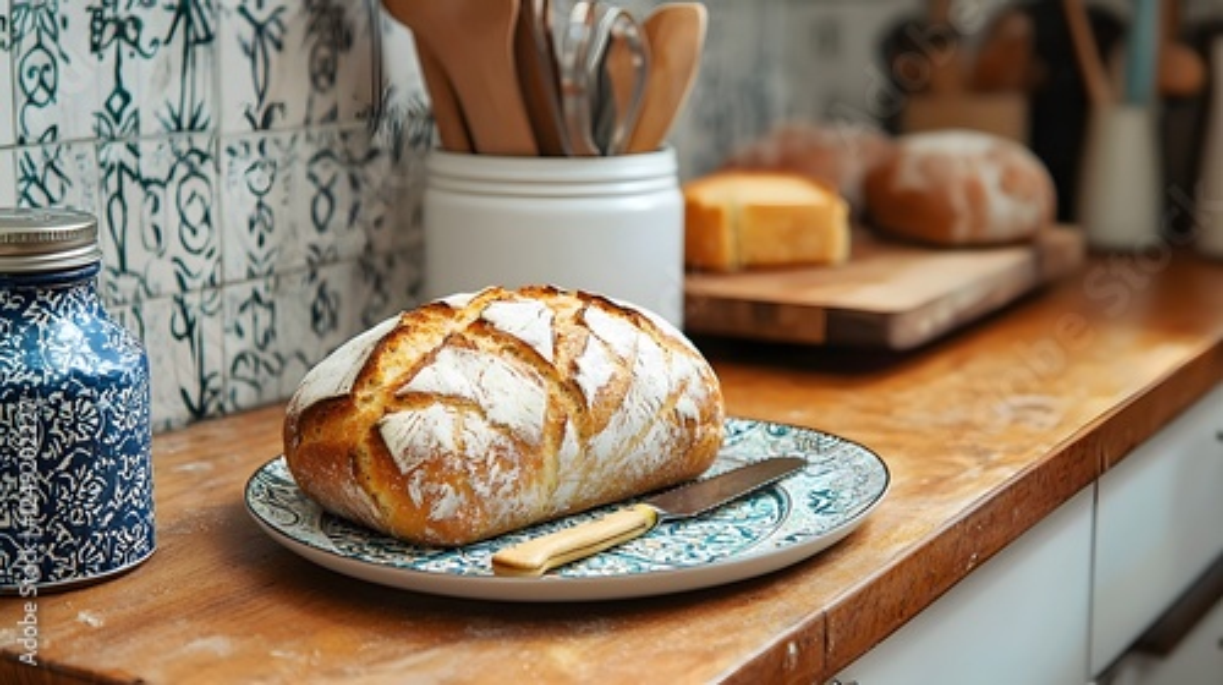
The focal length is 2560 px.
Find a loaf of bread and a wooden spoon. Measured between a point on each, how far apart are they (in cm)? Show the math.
Loaf of bread: pixel (500, 414), depth ~ 125.8 cm
Wooden spoon: pixel (443, 103), depth ~ 160.5 cm
Offset across the image ~ 19.2 cm
Depth offset = 160.5 - 125.8 = 34.7 cm
Total distance = sqrt(offset across the image**2 + depth offset**2) = sqrt(19.2**2 + 34.7**2) = 39.7 cm
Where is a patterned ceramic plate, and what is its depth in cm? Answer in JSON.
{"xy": [624, 566], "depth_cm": 122.0}
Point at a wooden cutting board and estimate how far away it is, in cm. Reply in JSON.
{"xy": [876, 289], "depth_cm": 175.7}
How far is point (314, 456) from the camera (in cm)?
126.3
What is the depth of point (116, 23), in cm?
144.3
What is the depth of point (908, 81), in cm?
226.5
